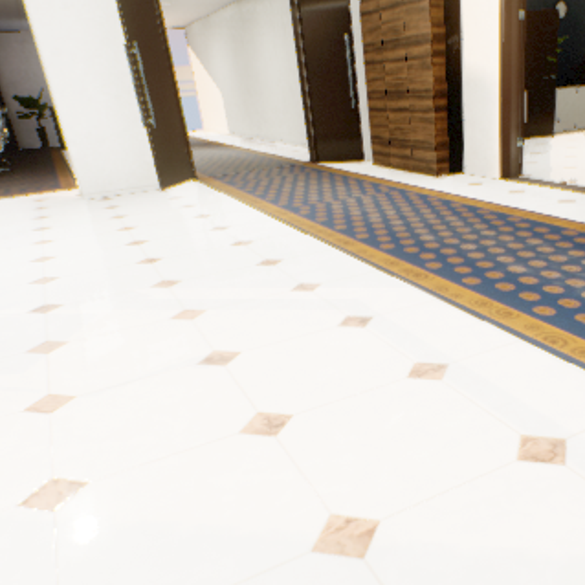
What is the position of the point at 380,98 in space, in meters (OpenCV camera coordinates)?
(1.29, -2.69, 8.47)

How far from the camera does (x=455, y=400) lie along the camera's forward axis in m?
2.27

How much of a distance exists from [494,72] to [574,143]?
3.57 m

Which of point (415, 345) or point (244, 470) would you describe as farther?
point (415, 345)

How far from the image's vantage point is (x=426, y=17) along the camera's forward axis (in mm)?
7026

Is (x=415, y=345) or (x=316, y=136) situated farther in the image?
(x=316, y=136)

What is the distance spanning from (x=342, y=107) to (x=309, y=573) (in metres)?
8.70

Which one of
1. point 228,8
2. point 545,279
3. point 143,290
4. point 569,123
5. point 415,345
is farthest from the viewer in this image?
point 228,8

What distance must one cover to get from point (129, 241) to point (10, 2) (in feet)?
32.6

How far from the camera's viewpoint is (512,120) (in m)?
6.69

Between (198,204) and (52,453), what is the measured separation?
5245 mm

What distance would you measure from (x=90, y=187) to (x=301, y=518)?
7607 millimetres

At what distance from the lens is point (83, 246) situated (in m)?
5.85

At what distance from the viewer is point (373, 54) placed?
8.41 m

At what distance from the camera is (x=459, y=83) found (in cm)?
727

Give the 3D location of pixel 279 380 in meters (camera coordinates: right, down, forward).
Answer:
(-0.04, 0.41, 2.68)

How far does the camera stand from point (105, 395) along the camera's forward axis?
2.81 metres

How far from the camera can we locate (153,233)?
6059 mm

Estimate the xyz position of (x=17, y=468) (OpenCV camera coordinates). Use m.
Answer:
(-0.98, 0.66, 2.33)

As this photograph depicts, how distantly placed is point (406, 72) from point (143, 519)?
7043 millimetres

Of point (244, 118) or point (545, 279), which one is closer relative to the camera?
point (545, 279)

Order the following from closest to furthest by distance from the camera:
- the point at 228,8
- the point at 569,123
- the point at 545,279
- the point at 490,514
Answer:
the point at 490,514, the point at 545,279, the point at 569,123, the point at 228,8

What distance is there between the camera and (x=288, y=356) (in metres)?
2.92
